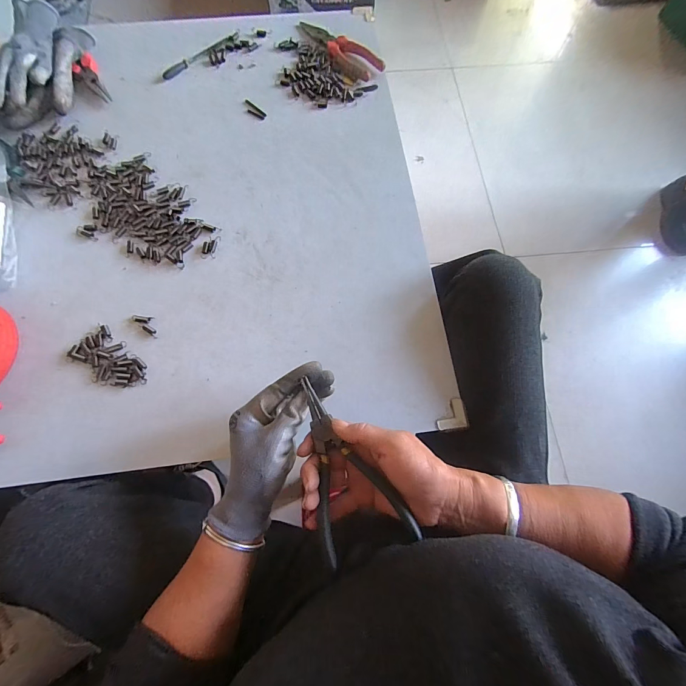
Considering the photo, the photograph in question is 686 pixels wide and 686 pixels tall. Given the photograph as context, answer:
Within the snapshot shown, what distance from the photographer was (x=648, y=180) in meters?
1.025

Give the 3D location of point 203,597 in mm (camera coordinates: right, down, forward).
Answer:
(-121, 220, 293)

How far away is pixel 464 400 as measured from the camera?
431 millimetres

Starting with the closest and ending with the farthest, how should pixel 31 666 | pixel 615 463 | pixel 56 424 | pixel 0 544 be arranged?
pixel 0 544, pixel 56 424, pixel 31 666, pixel 615 463

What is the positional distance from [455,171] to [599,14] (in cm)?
80.7

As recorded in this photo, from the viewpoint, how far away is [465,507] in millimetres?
286

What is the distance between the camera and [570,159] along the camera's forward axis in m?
1.096

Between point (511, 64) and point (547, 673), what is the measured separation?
62.50 inches

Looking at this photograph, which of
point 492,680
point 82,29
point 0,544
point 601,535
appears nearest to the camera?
point 492,680

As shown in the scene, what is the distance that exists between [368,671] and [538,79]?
5.194 feet

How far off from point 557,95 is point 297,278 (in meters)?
1.262

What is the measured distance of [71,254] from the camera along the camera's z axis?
0.474m

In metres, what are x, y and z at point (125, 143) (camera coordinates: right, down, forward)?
(-0.339, -0.312, 0.528)

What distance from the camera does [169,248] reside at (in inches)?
18.82

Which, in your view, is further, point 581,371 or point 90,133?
point 581,371

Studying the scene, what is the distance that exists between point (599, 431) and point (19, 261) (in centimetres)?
123.1

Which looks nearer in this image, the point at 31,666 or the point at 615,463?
the point at 31,666

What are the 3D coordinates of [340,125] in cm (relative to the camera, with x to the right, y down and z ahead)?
(-0.3, -35.7, 55.5)

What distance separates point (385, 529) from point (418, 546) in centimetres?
5.7

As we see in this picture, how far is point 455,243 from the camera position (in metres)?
1.002

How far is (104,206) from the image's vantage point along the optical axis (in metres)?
0.494

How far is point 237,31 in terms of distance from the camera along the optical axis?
59.9cm

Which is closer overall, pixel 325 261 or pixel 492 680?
pixel 492 680
